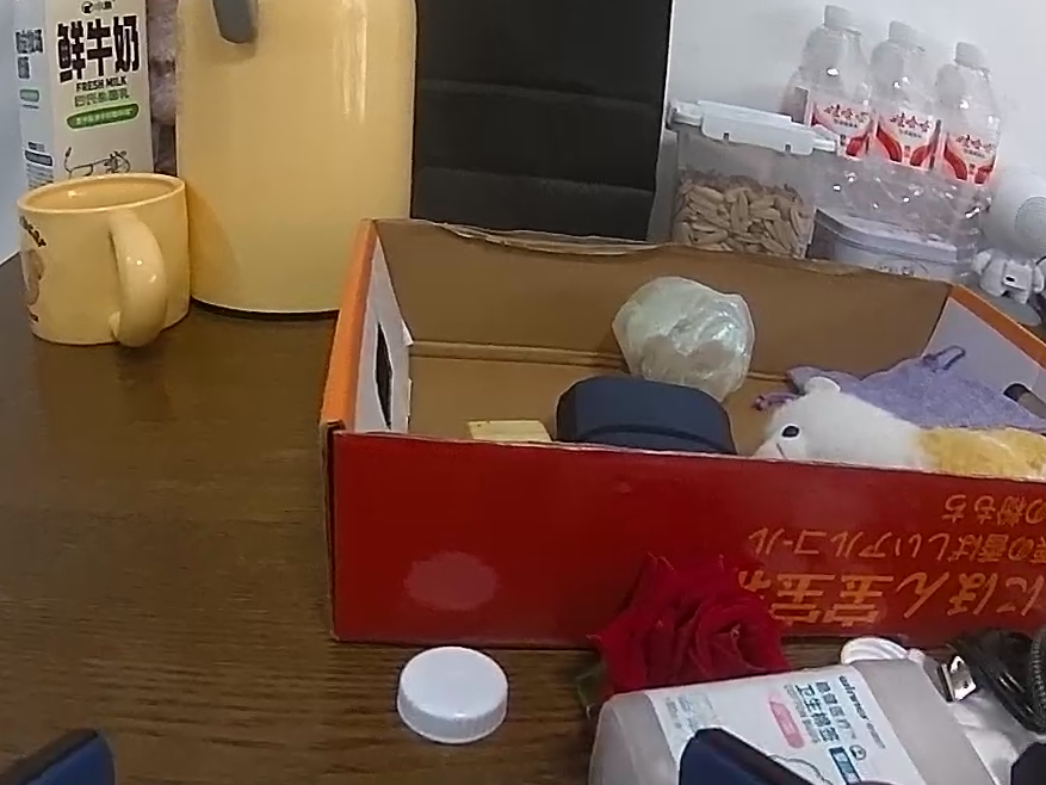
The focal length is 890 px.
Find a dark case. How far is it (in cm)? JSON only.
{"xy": [644, 414], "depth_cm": 33.4}
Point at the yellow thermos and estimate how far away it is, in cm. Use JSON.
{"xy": [298, 44], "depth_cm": 40.9}
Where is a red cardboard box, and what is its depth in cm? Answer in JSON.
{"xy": [704, 557], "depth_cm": 23.8}
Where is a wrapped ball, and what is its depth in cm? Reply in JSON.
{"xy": [686, 327], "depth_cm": 37.2}
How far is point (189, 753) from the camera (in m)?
0.223
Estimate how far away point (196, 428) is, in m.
0.375
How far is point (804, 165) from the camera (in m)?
0.520
